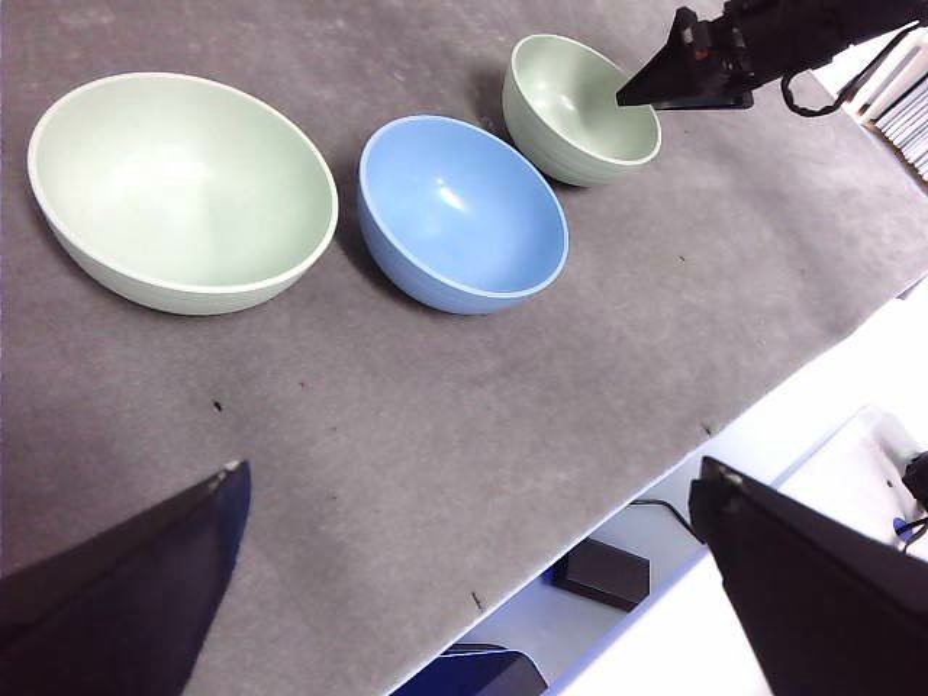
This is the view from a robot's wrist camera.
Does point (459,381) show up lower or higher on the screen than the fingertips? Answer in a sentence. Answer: Point (459,381) is higher in the photo.
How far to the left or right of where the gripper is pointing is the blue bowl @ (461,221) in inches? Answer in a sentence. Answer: Measured sideways from the fingers, the position of the blue bowl is 0.4 inches to the left.
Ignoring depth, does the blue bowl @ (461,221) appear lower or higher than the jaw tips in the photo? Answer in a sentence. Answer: The blue bowl @ (461,221) is higher in the photo.
